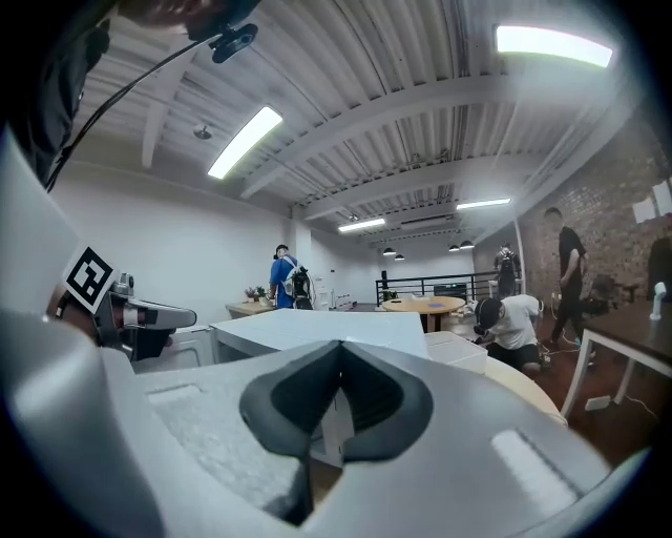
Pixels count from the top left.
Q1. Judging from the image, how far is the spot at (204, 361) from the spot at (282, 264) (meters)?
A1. 1.64 m.

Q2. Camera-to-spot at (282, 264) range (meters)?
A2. 1.83 m.

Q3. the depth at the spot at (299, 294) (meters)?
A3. 1.78 m.

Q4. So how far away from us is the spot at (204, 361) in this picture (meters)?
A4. 0.25 m.

